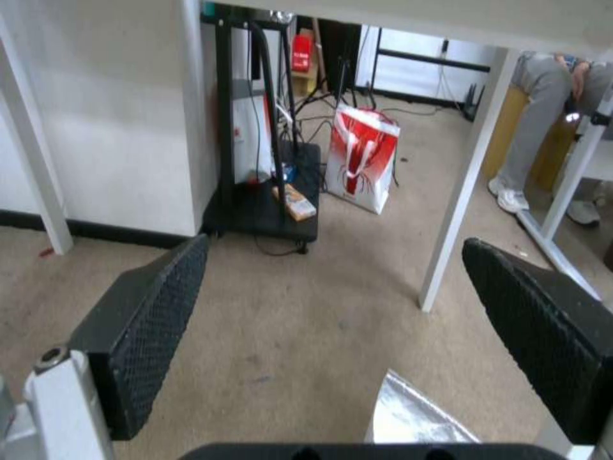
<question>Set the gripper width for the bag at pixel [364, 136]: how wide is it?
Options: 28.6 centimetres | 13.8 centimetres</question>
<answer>28.6 centimetres</answer>
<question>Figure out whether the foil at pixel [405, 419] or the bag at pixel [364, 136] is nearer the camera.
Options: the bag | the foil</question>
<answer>the foil</answer>
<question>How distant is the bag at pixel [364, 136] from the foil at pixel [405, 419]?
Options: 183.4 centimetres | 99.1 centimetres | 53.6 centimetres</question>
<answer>99.1 centimetres</answer>
